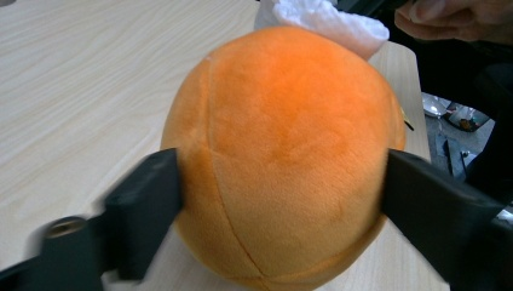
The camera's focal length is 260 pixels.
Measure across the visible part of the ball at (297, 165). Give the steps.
Physical size ≈ 7.8 cm
Edge pixels: (167, 119), (379, 195)
Size in pixels = sqrt((379 - 167)^2 + (195 - 119)^2) = 225 px
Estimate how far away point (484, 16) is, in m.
0.181
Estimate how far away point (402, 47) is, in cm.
40.3
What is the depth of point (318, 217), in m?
0.088
